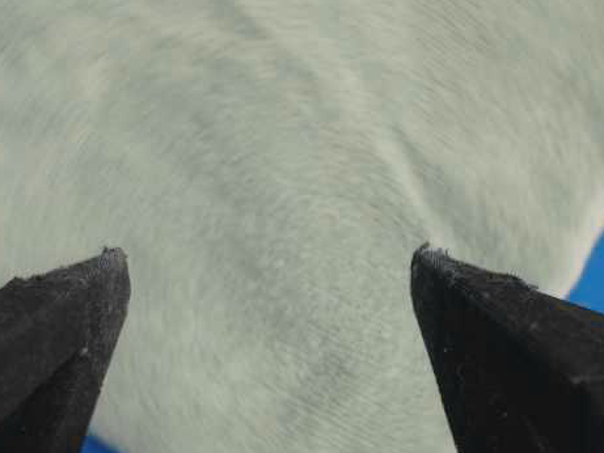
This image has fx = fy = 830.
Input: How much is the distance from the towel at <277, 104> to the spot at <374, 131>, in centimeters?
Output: Straight line: 3.8 centimeters.
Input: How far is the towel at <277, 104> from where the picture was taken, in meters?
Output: About 0.311 meters.
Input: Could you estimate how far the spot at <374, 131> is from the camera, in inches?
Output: 12.4 inches or so.
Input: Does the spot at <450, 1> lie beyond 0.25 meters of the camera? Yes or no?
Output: Yes
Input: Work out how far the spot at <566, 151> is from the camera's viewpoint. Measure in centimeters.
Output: Looks like 32.0 centimeters.
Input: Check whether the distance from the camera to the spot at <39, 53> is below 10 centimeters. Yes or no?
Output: No
